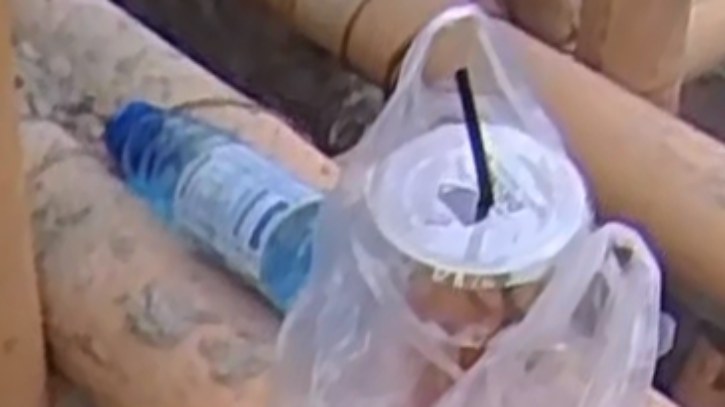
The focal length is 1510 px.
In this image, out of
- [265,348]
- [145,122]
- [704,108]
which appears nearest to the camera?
[265,348]

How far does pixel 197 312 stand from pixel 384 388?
0.463 ft

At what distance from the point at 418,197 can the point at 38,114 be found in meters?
0.377

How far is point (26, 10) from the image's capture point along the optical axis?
0.992 m

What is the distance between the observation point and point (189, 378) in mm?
755

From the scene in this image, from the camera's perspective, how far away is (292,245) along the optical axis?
754 millimetres

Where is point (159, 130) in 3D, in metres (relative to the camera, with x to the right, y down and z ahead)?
(-0.110, -0.040, 0.837)

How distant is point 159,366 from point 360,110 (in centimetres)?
73.9

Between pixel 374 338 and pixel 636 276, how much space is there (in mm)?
129

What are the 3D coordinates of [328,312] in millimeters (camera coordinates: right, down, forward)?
(-15, 50, 689)

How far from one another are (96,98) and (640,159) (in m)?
0.333

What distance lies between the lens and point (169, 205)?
824mm

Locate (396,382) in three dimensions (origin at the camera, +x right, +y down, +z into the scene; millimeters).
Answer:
(15, 79, 665)

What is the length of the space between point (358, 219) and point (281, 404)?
90mm

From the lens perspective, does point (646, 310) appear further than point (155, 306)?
No

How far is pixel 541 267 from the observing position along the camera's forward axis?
0.602 meters

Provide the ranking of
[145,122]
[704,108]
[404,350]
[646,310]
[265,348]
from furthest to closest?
[704,108]
[145,122]
[265,348]
[404,350]
[646,310]

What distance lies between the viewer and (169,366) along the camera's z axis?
0.762m

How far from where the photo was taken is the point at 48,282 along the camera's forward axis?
819 mm

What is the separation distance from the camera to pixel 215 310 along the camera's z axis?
773 millimetres

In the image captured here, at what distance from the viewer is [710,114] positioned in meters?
1.225

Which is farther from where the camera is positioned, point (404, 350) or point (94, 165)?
point (94, 165)

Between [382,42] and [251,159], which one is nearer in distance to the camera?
[251,159]
